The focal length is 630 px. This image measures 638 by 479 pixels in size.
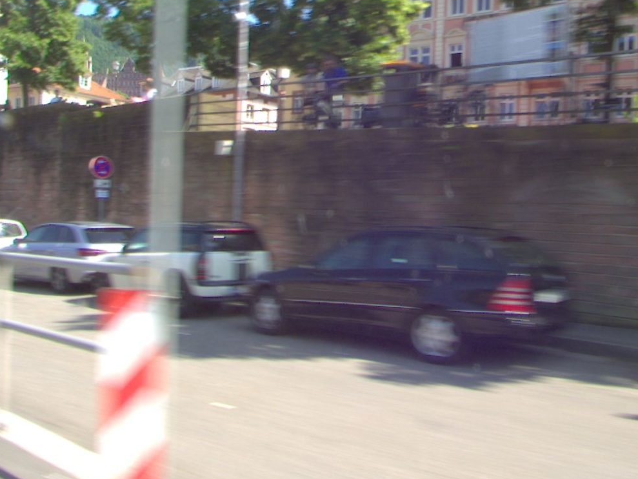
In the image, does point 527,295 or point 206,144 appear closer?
point 527,295

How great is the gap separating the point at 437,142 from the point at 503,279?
450 centimetres

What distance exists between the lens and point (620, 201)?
322 inches

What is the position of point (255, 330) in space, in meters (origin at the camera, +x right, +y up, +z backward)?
(-0.85, -1.20, -8.93)

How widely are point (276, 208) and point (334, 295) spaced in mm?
5689

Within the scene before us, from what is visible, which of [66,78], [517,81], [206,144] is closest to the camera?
[517,81]

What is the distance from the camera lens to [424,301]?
684cm

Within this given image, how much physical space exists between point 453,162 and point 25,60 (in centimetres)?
2099

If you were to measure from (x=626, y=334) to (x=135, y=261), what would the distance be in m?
7.86

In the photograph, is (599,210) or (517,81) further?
(517,81)

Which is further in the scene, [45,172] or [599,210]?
[45,172]

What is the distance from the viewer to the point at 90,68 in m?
29.3

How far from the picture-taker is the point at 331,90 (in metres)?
13.8

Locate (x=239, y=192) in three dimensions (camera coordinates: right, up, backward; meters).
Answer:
(-1.65, 0.97, -13.78)

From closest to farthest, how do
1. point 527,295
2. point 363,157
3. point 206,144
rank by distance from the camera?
1. point 527,295
2. point 363,157
3. point 206,144

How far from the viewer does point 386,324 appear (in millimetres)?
7207

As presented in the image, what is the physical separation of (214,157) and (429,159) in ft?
19.9

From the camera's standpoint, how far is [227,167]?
14.5 meters

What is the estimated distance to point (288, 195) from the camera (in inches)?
511

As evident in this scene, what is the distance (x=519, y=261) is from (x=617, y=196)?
2.94 metres

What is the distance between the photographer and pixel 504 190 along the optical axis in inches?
372

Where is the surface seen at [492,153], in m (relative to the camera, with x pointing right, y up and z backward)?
(2.73, 1.30, -9.67)

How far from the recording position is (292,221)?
42.3 ft
